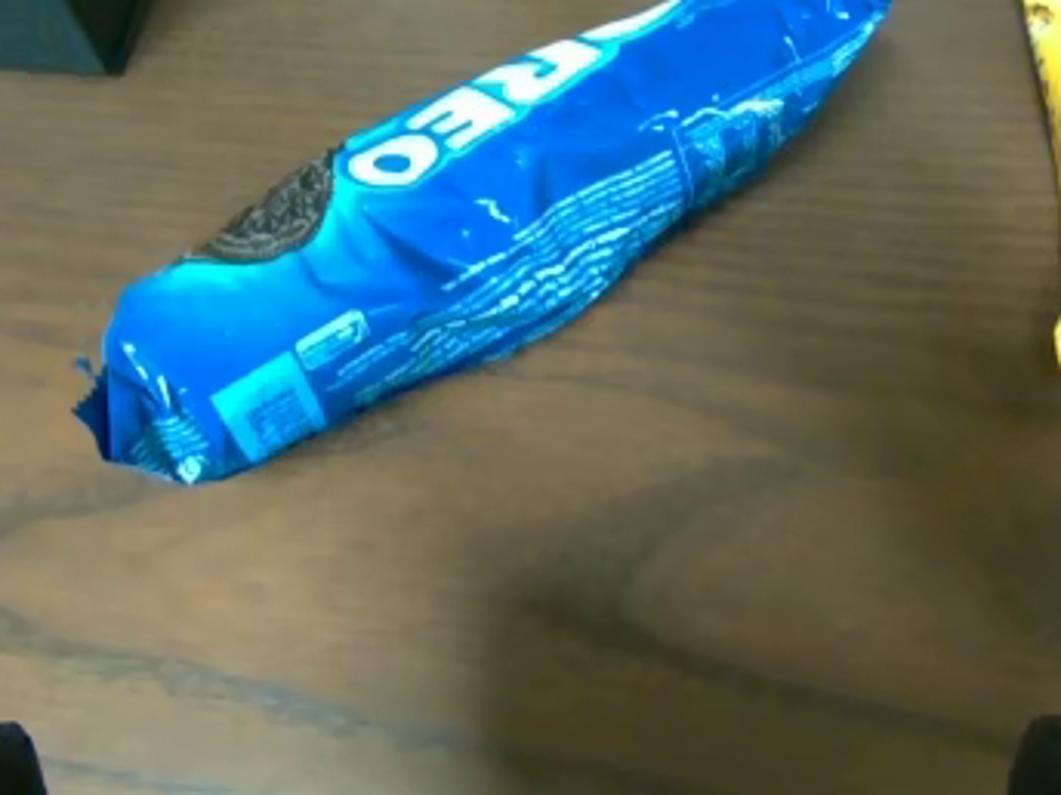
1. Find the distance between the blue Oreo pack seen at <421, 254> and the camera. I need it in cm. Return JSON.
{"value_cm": 19.1}
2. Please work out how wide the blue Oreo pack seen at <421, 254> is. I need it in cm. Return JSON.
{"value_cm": 5.2}
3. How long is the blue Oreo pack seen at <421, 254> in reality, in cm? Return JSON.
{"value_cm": 17.3}
